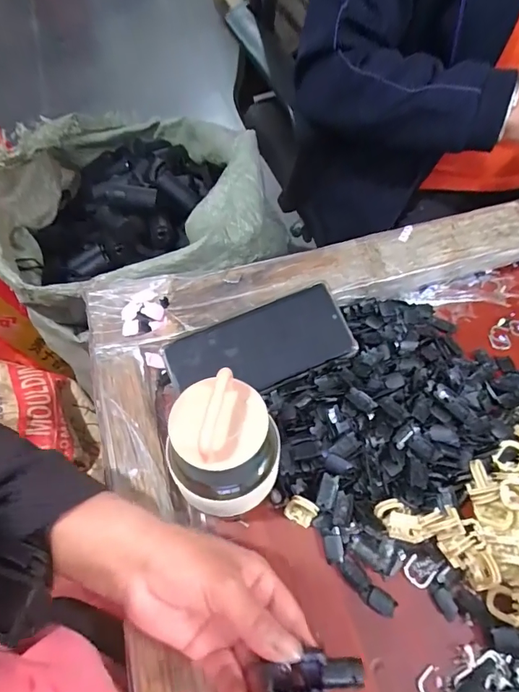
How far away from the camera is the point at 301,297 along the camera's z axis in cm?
39.7

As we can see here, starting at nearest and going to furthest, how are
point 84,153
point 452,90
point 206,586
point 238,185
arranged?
point 206,586, point 452,90, point 238,185, point 84,153

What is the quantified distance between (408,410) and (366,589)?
13.3cm

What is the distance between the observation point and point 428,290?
1.461 ft

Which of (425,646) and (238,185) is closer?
(425,646)

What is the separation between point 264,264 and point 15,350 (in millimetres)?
634

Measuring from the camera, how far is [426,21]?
0.483m

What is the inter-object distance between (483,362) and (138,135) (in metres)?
0.670

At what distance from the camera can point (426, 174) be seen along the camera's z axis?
1.760ft

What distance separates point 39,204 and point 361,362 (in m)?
0.560

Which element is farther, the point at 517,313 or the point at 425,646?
the point at 517,313

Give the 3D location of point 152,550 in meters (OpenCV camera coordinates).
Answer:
(-0.062, 0.118, 0.248)

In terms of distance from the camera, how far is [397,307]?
0.423 meters

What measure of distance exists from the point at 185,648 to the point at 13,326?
72.5 centimetres

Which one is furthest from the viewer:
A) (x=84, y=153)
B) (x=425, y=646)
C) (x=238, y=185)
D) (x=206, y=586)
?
(x=84, y=153)

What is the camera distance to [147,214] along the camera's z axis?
0.576m

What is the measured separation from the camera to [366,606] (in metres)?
0.301

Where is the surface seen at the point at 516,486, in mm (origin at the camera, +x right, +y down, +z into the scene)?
(188, 103, 315)

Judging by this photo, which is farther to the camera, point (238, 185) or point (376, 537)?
point (238, 185)

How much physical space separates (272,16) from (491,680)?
0.848 metres

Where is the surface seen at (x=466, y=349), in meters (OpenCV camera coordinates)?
(0.199, 0.004, 0.413)

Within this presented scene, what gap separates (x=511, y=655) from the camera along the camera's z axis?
0.281 metres

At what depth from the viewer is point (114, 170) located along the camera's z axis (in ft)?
2.278
